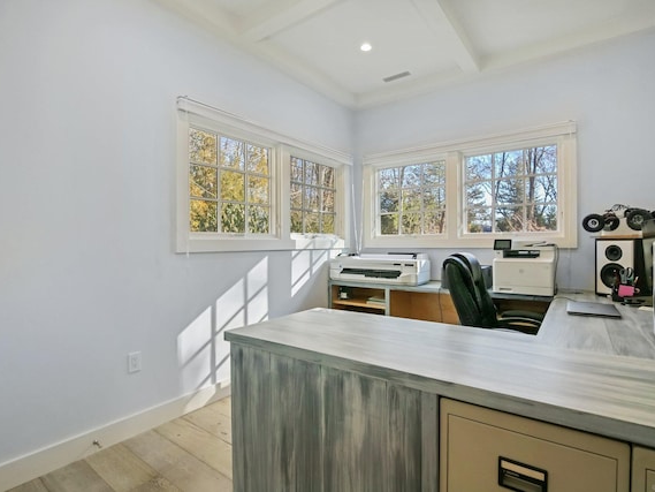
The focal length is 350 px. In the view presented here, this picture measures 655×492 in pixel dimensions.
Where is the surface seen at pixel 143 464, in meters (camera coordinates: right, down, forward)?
(-0.95, 1.13, 1.85)

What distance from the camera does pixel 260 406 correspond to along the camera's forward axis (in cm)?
113

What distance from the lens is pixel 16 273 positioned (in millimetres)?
1727

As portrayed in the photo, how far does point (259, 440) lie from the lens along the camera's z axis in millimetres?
1135

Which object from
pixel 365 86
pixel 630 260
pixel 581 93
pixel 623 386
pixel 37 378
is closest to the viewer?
pixel 623 386

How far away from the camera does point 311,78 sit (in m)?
3.30

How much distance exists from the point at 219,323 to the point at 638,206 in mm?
3250

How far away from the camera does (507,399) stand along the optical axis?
675mm

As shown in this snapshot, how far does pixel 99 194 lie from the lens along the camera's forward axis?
200cm

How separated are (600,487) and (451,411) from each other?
0.27 m

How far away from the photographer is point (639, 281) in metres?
2.11

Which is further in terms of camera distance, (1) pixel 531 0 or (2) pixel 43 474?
(1) pixel 531 0

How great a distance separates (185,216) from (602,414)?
2.35 m

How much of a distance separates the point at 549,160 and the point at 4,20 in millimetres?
3678

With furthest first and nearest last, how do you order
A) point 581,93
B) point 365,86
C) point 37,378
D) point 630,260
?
point 365,86 → point 581,93 → point 630,260 → point 37,378

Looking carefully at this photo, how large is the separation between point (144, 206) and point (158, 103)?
2.21ft

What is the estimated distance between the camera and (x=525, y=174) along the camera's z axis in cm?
306

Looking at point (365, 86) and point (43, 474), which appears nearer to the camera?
point (43, 474)

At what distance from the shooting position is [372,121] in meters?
3.90

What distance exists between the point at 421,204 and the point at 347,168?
94cm

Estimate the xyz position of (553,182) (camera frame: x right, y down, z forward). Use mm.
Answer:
(1961, -550, 2923)

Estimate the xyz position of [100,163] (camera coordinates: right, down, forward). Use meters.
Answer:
(-1.26, -0.46, 2.00)

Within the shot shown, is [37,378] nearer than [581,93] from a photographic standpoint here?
Yes
